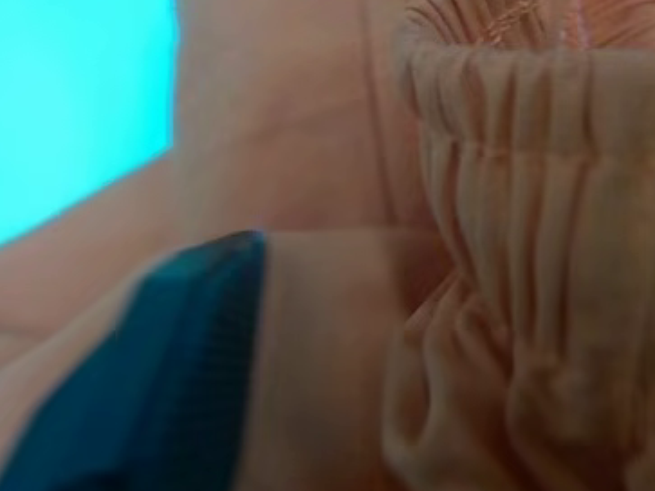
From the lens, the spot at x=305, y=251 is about 10.7 centimetres away.
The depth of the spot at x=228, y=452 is 8.2 centimetres.
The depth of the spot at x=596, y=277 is 5.8 centimetres.
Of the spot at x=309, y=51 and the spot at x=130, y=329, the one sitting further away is the spot at x=309, y=51.
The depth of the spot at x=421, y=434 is 7.4 centimetres.
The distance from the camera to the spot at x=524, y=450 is 6.7 centimetres.
